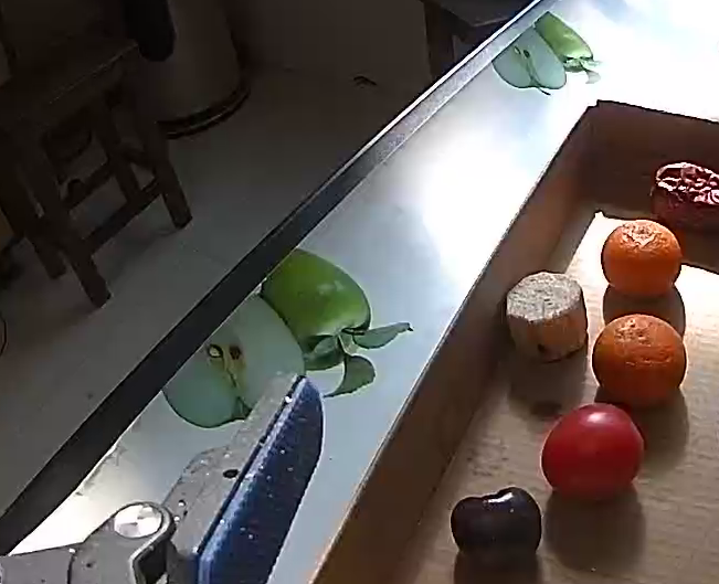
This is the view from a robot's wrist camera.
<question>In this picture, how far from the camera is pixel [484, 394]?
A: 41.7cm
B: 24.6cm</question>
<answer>B</answer>
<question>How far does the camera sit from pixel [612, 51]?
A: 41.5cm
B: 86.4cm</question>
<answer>A</answer>
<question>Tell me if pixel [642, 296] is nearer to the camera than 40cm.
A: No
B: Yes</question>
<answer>B</answer>
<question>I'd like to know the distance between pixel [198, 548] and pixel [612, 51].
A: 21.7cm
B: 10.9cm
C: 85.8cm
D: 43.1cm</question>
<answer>D</answer>
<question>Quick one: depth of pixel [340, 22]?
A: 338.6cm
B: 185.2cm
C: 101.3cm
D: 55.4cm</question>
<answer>B</answer>
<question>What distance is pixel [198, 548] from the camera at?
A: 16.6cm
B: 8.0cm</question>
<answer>B</answer>
